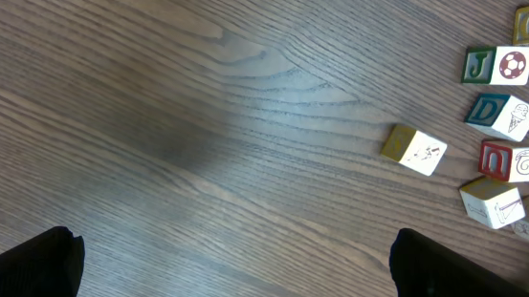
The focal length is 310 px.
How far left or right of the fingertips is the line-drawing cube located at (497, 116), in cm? right by 22 cm
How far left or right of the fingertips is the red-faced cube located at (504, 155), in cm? right by 24 cm
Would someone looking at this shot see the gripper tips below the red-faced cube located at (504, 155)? yes
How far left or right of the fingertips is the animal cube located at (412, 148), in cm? right by 15 cm
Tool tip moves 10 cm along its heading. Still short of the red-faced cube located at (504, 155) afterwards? yes
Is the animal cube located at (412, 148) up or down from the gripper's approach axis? down
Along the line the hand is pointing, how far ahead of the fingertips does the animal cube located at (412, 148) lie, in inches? 6 in
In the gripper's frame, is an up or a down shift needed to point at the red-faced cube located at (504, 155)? down
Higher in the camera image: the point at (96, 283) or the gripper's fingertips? the gripper's fingertips
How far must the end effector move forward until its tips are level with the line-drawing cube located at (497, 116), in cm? 16 cm
